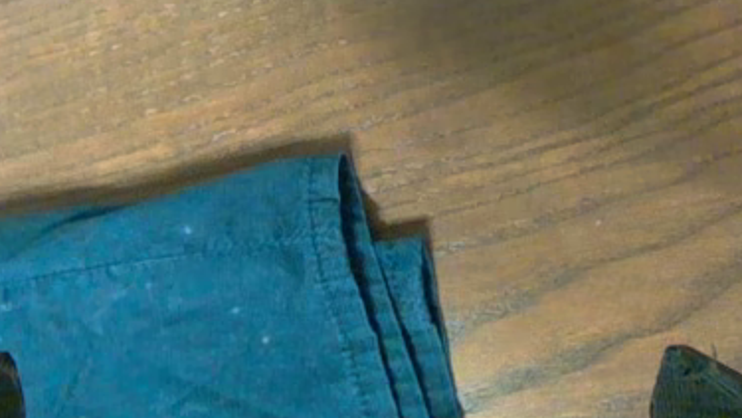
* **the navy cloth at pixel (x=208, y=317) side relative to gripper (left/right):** left
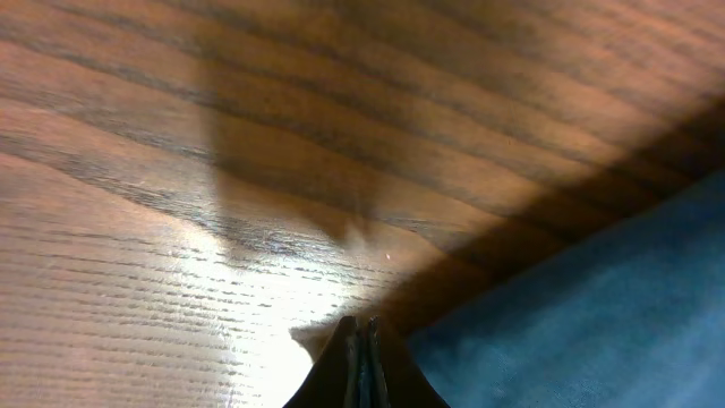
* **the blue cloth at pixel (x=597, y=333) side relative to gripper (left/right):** right
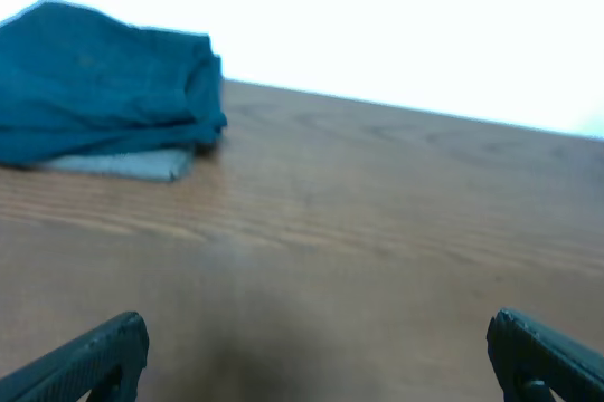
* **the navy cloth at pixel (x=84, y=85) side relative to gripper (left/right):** left
